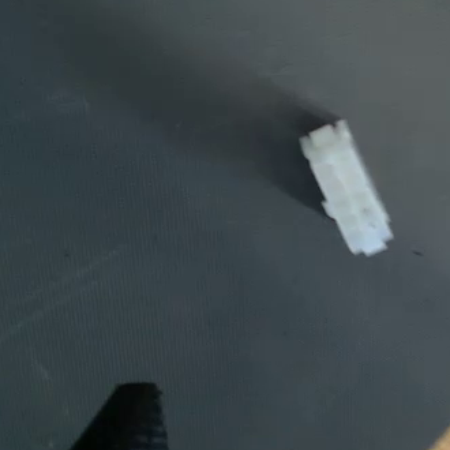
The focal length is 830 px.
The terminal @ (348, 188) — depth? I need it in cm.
18.3 centimetres.
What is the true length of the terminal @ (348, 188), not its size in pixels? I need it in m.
0.031 metres.
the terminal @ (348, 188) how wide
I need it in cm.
1.2 centimetres.
